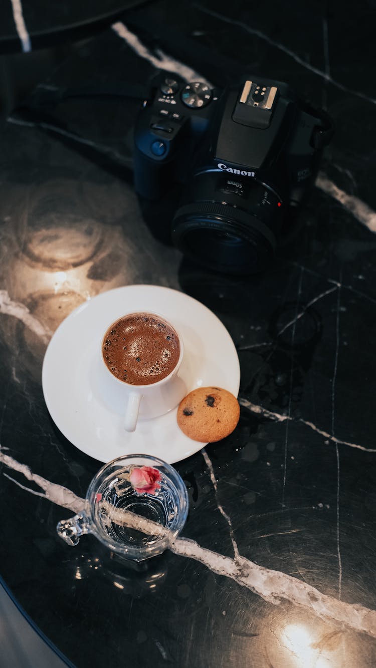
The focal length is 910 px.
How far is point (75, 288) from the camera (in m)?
0.642
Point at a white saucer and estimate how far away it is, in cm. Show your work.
Location: (84, 373)
Edges: (51, 415), (222, 325)
Span in pixels = sqrt((222 - 51)^2 + (415 - 325)^2) = 193 px
True span: about 12.6 cm
Distance = focal length * true span / span in pixels = 910 * 12.6 / 193 = 59.4 cm
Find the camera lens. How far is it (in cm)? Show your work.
Location: (227, 222)
Edges: (180, 206), (275, 241)
Span in pixels = sqrt((275 - 180)^2 + (241 - 206)^2) = 101 px
True span: about 6.6 cm
Distance = focal length * true span / span in pixels = 910 * 6.6 / 101 = 59.5 cm
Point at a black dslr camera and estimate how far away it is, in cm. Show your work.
Location: (227, 165)
Edges: (223, 90), (235, 272)
Span in pixels = sqrt((235 - 223)^2 + (272 - 90)^2) = 182 px
True span: about 12.0 cm
Distance = focal length * true span / span in pixels = 910 * 12.0 / 182 = 60.0 cm
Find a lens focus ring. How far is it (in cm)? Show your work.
Location: (226, 215)
Edges: (181, 207), (273, 234)
Span in pixels = sqrt((273 - 181)^2 + (234 - 207)^2) = 96 px
True span: about 6.2 cm
Distance = focal length * true span / span in pixels = 910 * 6.2 / 96 = 58.8 cm
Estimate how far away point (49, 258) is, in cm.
65.4
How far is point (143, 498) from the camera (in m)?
0.572
